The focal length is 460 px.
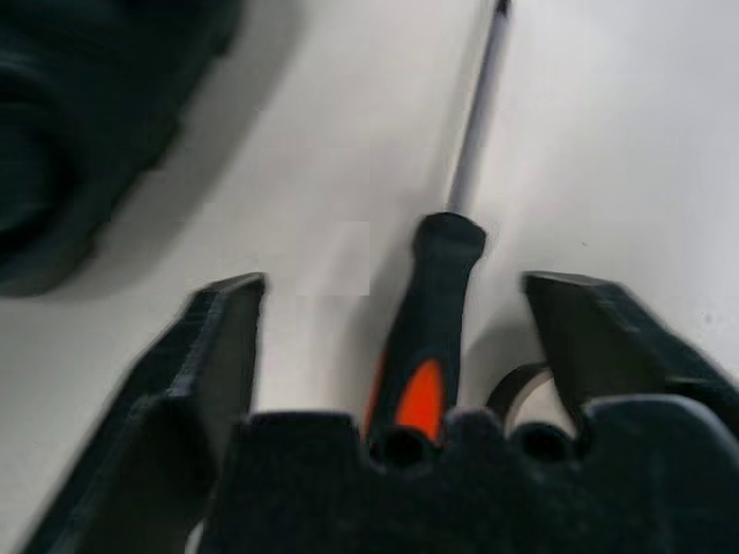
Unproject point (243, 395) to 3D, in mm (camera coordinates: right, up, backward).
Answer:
(-21, -21, -78)

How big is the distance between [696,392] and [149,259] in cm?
12.6

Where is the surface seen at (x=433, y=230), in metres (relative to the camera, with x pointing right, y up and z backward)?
(0.019, 0.012, -0.133)

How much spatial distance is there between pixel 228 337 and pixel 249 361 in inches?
0.59

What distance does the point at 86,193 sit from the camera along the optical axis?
11.1cm

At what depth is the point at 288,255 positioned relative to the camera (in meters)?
0.14

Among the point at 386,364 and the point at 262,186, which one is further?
the point at 262,186

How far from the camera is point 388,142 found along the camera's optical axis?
5.84 inches

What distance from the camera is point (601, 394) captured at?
74 millimetres

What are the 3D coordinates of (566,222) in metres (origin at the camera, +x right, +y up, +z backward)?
(0.066, 0.016, -0.150)

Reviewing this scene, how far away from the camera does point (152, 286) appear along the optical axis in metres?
0.12

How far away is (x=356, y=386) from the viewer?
0.431ft

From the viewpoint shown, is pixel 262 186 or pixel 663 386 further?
pixel 262 186

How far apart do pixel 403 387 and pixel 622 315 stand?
57mm

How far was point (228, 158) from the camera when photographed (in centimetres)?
13.8

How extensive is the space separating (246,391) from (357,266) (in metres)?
0.07

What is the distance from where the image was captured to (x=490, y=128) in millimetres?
154

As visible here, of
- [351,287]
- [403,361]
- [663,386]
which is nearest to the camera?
[663,386]

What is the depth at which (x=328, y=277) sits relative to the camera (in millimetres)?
137

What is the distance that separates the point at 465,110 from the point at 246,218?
0.08 metres

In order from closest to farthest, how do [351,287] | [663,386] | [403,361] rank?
[663,386], [403,361], [351,287]

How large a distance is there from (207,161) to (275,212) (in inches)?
1.01
